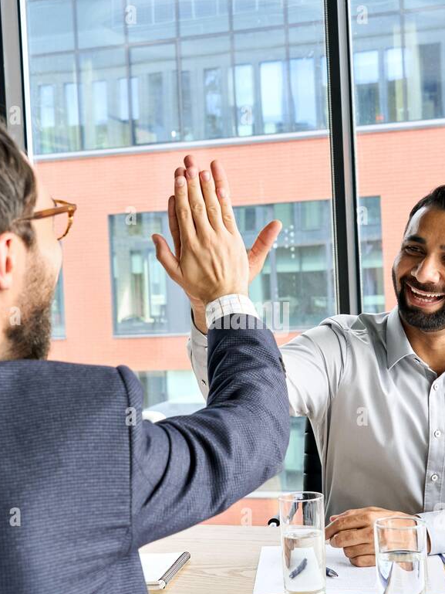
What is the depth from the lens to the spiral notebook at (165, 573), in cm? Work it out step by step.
Edges: (140, 557), (190, 557)
Actual size across the line of sight ≈ 9.9 cm
Apparent size = 190 - 140 = 50 px
Focal length ≈ 790 px
Depth = focal length × actual size / apparent size = 790 × 9.9 / 50 = 156.4 cm
